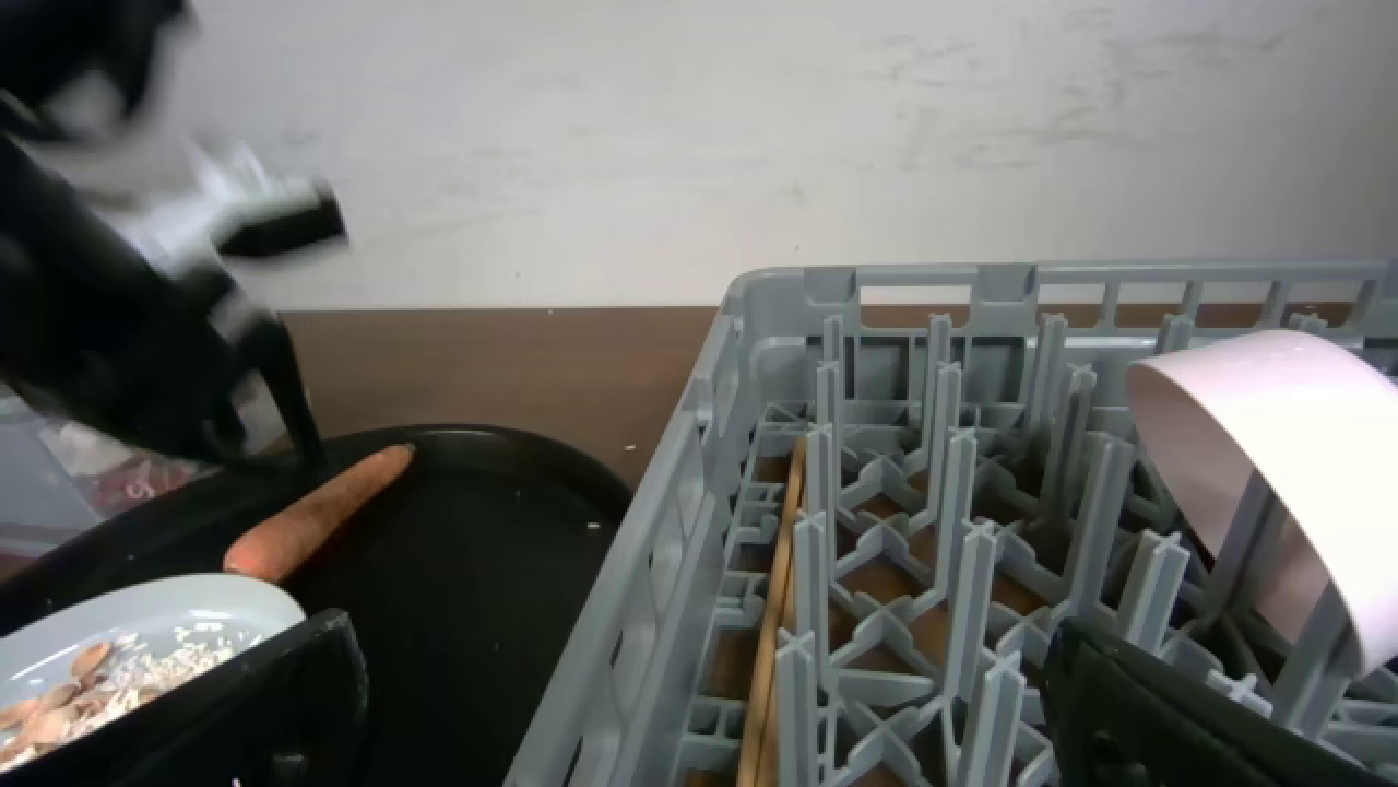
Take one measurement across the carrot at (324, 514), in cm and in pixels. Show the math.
True size ≈ 11.3 cm
Opposite edges: (239, 572), (411, 457)
Size in the image = √((411 - 239)² + (572 - 457)²) = 207 px
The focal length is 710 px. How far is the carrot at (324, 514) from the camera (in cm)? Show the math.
Distance = focal length · true size / size in the image = 710 · 11.3 / 207 = 38.8 cm
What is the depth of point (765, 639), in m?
0.28
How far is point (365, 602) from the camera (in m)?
0.35
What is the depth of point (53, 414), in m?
0.24
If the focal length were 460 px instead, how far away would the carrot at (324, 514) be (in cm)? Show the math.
Distance = focal length · true size / size in the image = 460 · 11.3 / 207 = 25.1 cm
